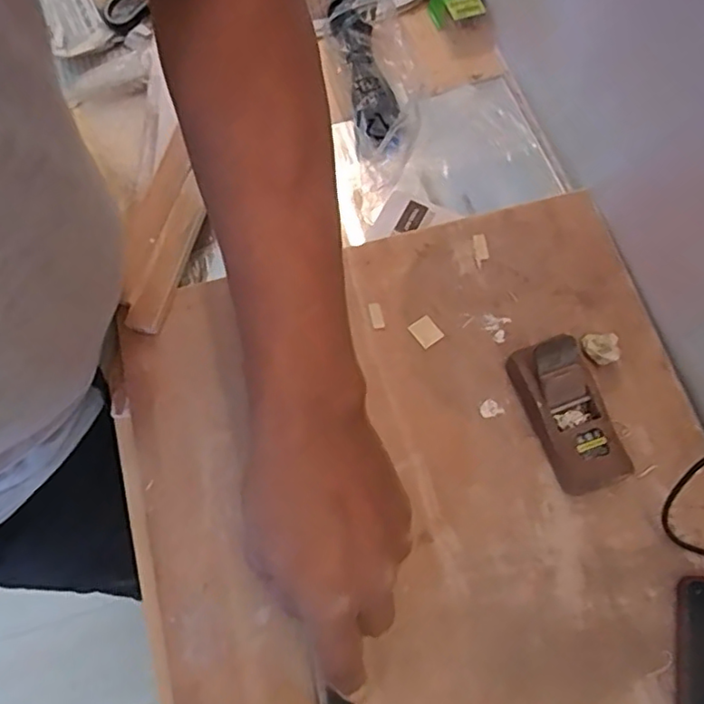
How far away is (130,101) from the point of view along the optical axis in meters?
0.58

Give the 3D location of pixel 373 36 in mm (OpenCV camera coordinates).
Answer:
(20, -293, 573)

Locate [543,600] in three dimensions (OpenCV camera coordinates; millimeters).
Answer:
(125, 162, 400)

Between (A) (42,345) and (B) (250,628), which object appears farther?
(B) (250,628)

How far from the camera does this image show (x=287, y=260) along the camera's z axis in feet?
0.98

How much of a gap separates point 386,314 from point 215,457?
165mm

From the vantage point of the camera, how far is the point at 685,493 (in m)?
0.42

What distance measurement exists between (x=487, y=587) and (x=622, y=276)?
256 mm

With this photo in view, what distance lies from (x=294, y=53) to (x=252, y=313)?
0.13 meters

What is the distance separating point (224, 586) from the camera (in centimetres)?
41.2

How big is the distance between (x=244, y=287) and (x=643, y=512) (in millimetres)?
306

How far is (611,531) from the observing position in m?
0.41

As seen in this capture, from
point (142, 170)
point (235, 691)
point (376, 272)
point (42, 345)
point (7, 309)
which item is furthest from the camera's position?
point (142, 170)

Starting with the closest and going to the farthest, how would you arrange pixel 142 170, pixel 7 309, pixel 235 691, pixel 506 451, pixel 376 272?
1. pixel 7 309
2. pixel 235 691
3. pixel 506 451
4. pixel 376 272
5. pixel 142 170

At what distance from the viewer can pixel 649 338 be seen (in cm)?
46.0

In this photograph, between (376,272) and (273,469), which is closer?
(273,469)

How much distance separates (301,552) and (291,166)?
18.3 cm

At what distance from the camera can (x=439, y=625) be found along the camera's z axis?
0.40 metres

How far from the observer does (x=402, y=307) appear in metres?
0.48

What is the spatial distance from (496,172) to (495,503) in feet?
0.94

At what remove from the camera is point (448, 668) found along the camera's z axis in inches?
15.39

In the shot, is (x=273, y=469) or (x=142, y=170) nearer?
(x=273, y=469)

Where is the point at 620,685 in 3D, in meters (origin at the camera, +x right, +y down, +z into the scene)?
(0.167, 0.207, 0.379)
